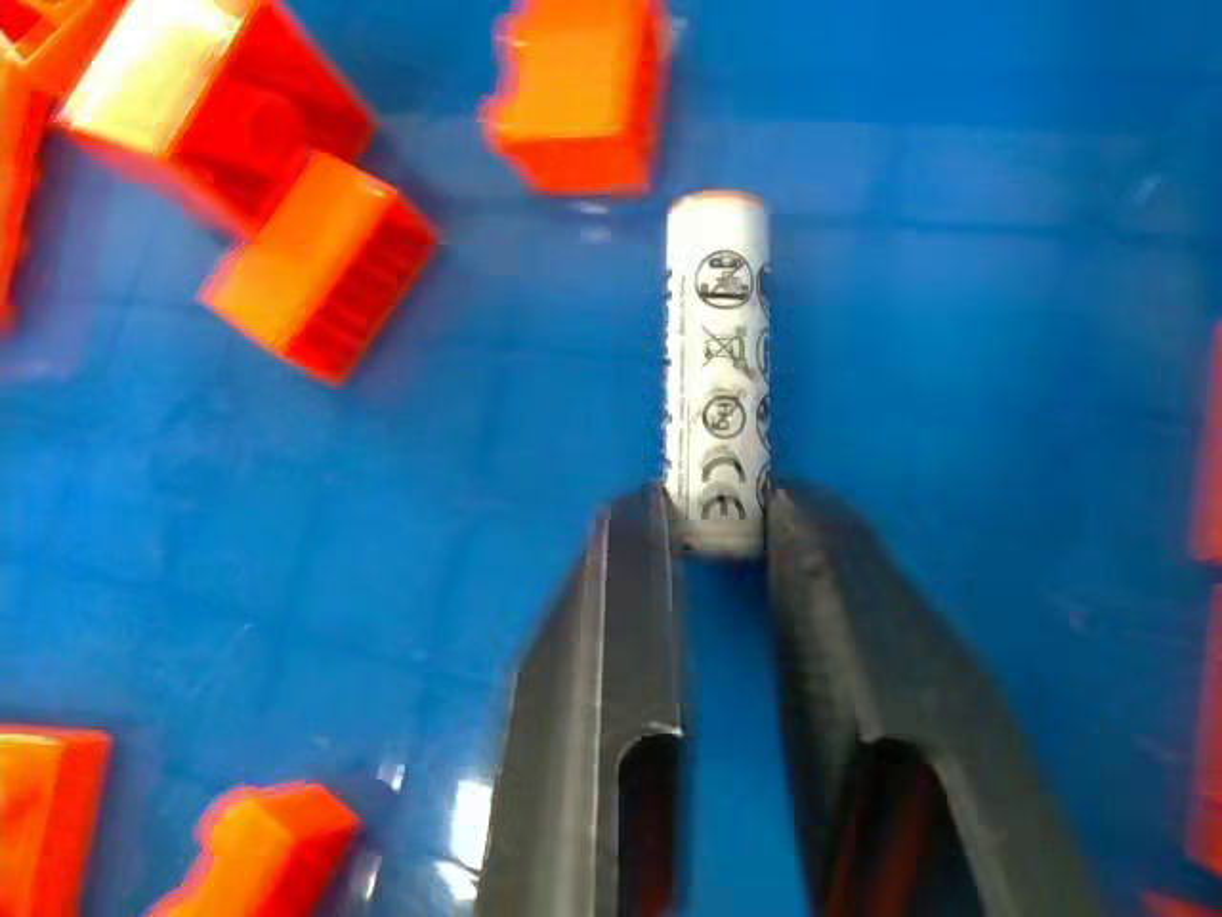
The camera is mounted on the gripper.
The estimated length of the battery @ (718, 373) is 0.05 metres.
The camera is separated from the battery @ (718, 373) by 0.10 metres.
